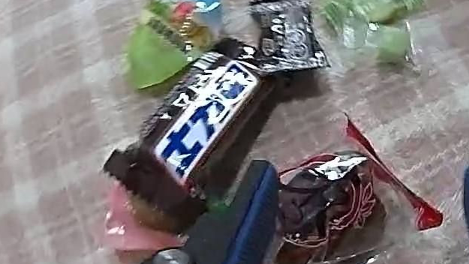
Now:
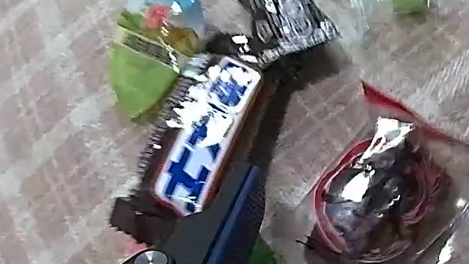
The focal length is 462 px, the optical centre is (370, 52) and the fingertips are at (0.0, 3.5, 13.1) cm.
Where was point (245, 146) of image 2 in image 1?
[233, 134]
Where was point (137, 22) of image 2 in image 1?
[163, 11]
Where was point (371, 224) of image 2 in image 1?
[303, 217]
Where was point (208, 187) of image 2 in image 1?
[199, 158]
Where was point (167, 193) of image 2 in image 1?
[163, 155]
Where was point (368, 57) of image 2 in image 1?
[347, 90]
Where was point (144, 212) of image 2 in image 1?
[138, 166]
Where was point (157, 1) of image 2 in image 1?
out of view
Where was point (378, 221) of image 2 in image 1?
[310, 217]
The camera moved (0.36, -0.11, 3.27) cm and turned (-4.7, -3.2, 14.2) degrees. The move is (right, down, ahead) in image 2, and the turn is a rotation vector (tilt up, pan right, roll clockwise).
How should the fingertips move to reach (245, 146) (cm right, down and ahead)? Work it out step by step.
Match in image 1: (233, 134)
Lens distortion: small
Without the rotation = (233, 134) rotated by (4.7, 3.2, -14.2) degrees = (281, 122)
Parallax in x = 281 - 245 = 36 px
Pixels from centre = 281 - 370 = -89 px
Depth = (focal length * move right - pixels from centre * move ahead) / parallax = (462 * 0.36 - (-89) * 3.27) / 36 = (166.32 - (-291.03)) / 36 = 457.35 / 36 = 12.7 cm
Right of the camera ~ -3.6 cm
Down from the camera ~ 2.7 cm
Offset = (right, down, depth) - fingertips = (-3.6, 2.7, 12.7) - (0.0, 3.5, 13.1) = (-3.6, -0.8, -0.4) cm
Between the fingers? maybe
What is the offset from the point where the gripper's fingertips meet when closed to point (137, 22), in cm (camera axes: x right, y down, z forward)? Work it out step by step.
Match in image 1: (163, 11)
Lens distortion: too large to triangulate
Depth ~ 15.1 cm
Right of the camera ~ -8.4 cm
Down from the camera ~ -1.1 cm
Offset = (right, down, depth) - fingertips = (-8.4, -1.1, 15.1) - (0.0, 3.5, 13.1) = (-8.4, -4.6, 2.0) cm
Between the fingers? no
